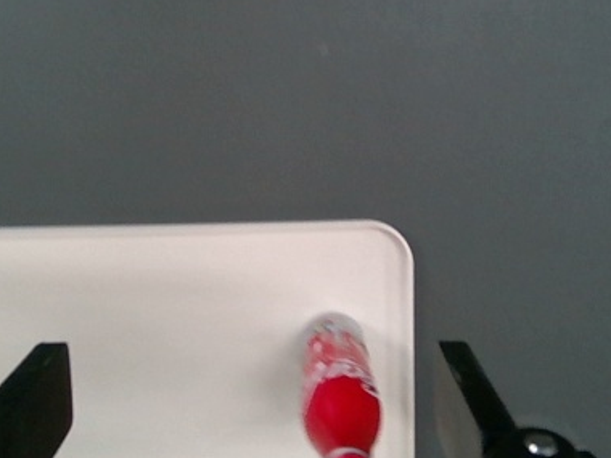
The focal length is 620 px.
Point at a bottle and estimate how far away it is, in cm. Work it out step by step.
Location: (340, 396)
Edges: (304, 416), (380, 416)
Size in pixels = 380 - 304 = 76 px
Physical size: about 4.6 cm
Distance = focal length * physical size / size in pixels = 620 * 4.6 / 76 = 37.5 cm
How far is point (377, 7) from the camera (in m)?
0.487
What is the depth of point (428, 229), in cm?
50.0
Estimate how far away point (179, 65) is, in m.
0.489
